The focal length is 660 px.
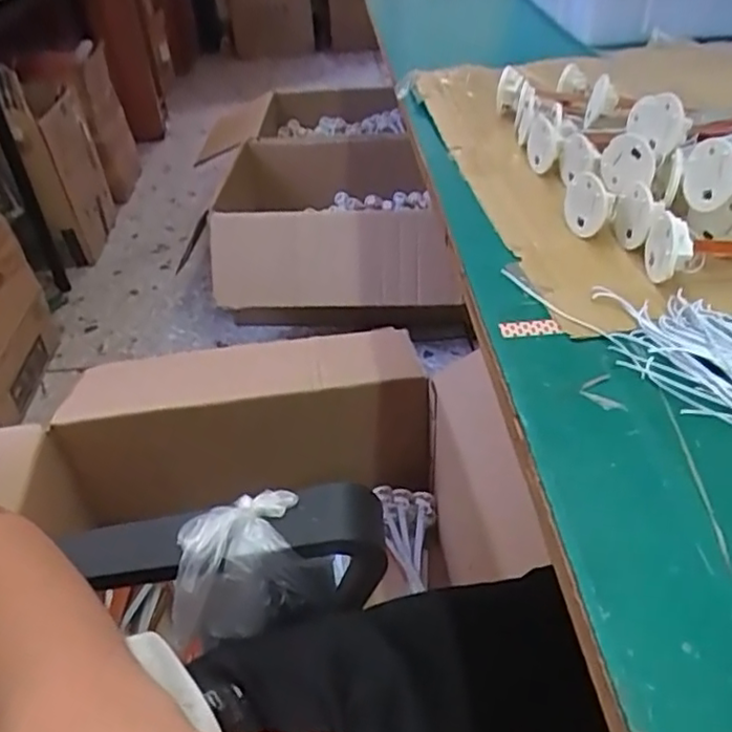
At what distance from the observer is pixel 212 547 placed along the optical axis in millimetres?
445

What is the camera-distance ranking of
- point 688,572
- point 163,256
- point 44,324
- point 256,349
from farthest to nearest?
point 163,256
point 44,324
point 256,349
point 688,572

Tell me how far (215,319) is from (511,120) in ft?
4.234

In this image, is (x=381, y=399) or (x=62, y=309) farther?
(x=62, y=309)

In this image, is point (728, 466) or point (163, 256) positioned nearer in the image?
point (728, 466)

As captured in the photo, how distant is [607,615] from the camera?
0.230 metres

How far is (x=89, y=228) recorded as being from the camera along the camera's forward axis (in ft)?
7.139

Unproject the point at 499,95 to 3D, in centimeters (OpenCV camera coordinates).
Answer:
(12.3, -24.8, 60.7)

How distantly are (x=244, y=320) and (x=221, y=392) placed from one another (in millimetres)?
724

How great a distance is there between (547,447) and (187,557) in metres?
0.271

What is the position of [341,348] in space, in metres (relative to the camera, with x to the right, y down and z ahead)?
(-0.043, -0.030, 1.158)

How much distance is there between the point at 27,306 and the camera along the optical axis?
5.276ft

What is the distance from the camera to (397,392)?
1.040 m

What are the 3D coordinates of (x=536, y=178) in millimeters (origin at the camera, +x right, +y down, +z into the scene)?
(129, -142, 502)

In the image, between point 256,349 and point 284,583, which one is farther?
point 256,349

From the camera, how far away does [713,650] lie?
217 mm

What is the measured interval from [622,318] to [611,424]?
0.249 ft

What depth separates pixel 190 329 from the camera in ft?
5.820

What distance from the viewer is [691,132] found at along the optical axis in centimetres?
39.9

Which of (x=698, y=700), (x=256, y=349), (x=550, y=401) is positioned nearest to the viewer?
(x=698, y=700)

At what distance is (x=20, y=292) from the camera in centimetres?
159.0

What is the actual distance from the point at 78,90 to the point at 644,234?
97.98 inches

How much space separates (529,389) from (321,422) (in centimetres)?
75.2
